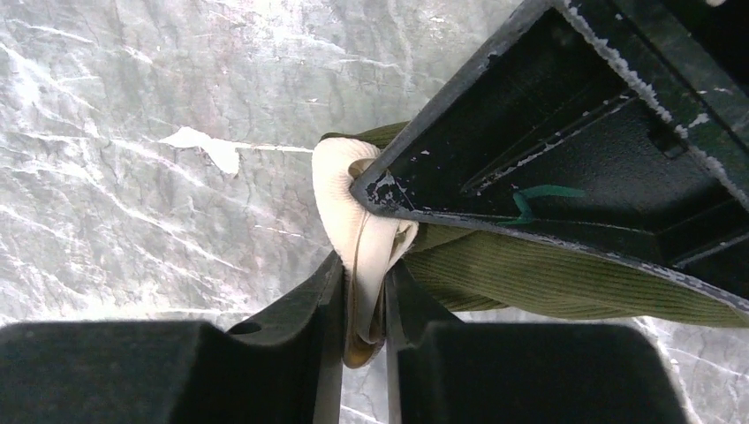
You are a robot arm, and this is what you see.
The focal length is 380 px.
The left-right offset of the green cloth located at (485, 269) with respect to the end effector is 0.042 m right.
